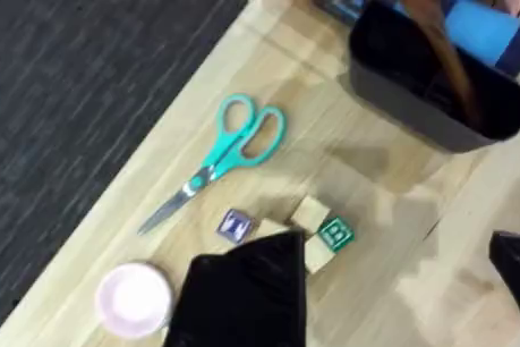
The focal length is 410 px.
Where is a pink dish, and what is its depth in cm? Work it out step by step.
Position in the image: (134, 289)
Edge pixels: (95, 301), (170, 301)
Size in pixels = 170 − 95 = 75 px
Physical size ≈ 8.3 cm
Distance = focal length × physical size ÷ size in pixels = 410 × 8.3 ÷ 75 = 45.4 cm
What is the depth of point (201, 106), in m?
0.471
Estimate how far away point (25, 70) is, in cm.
142.0
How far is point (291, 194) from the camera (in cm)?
46.2
